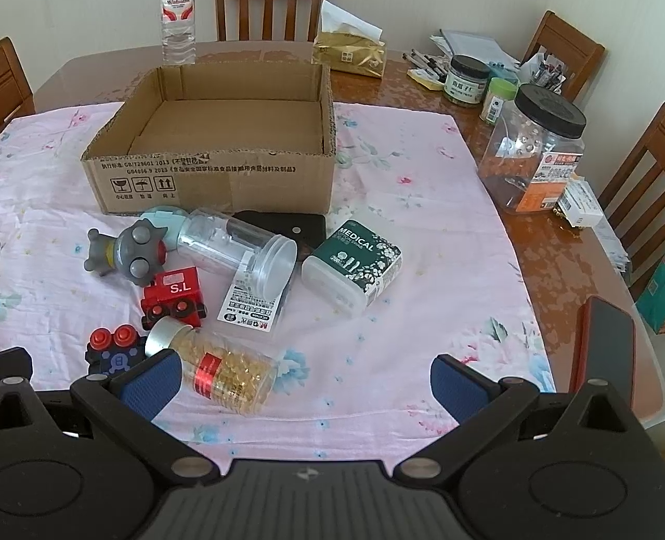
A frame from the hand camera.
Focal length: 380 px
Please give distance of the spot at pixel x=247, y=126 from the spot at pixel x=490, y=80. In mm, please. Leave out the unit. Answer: 427
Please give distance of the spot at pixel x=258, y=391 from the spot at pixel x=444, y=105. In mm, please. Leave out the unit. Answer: 561
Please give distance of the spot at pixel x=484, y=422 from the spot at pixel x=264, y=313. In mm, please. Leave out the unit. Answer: 251
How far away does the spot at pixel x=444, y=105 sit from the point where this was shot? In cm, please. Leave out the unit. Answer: 60.4
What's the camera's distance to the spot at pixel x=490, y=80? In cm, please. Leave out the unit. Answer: 57.8
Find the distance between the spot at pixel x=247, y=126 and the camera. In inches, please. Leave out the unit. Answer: 18.4
